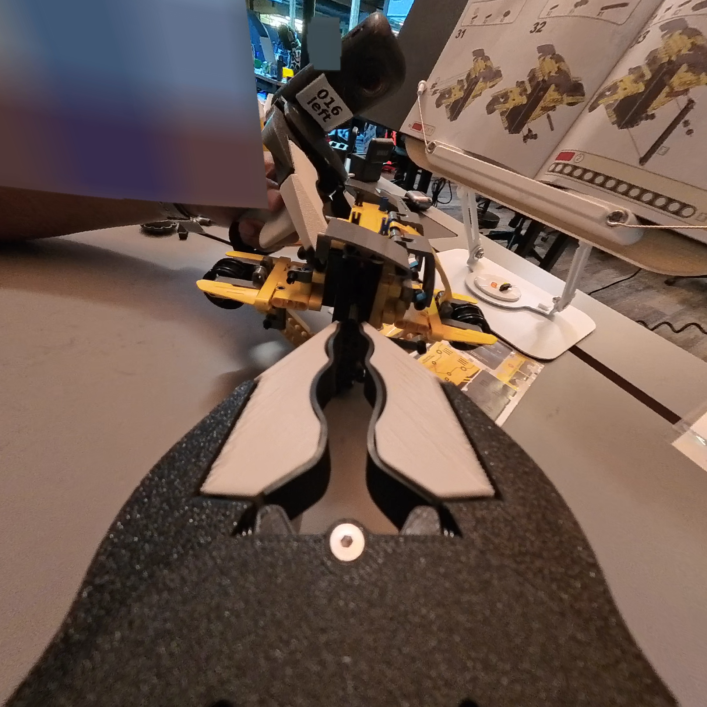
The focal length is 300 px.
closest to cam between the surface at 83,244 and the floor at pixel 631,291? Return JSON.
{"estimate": "surface at 83,244"}
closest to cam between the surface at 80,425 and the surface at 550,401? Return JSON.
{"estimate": "surface at 80,425"}
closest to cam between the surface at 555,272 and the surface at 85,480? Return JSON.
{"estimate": "surface at 85,480"}
